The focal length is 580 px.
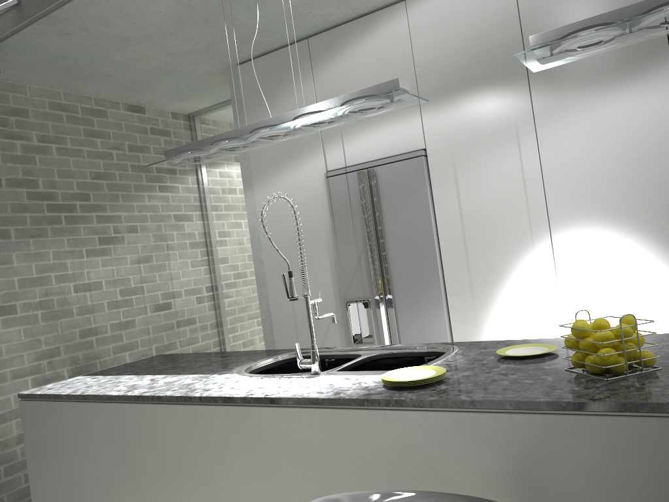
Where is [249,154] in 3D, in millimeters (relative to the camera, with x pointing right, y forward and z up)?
(-645, 4416, 735)

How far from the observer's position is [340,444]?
1.86 m

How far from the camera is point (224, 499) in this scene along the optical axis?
215 centimetres

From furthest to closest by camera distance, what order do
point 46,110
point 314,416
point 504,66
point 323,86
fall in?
point 46,110 > point 323,86 > point 504,66 > point 314,416

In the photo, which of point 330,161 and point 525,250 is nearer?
point 525,250

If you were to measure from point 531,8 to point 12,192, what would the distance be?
11.8ft

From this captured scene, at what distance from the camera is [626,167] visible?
307 centimetres

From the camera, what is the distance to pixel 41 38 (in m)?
3.55

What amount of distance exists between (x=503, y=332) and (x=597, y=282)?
61 cm

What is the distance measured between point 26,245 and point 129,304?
957mm

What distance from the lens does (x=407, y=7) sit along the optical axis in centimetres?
367

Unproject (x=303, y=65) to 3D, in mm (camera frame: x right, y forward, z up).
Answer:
(-220, 4110, 1314)

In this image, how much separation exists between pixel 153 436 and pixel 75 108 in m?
3.20

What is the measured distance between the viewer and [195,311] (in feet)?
17.6

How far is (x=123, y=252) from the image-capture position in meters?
4.79

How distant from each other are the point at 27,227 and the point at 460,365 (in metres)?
3.39

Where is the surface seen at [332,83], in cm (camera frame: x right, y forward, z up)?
(-2, 399, 115)

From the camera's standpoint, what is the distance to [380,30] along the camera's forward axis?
378 centimetres

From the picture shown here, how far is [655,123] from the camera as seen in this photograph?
9.80 ft

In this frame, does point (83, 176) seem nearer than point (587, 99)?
No

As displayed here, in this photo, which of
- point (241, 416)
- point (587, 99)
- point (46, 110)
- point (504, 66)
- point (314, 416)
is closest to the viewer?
point (314, 416)

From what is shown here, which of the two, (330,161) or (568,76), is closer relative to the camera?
(568,76)

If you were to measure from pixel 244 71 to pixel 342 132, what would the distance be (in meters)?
1.01
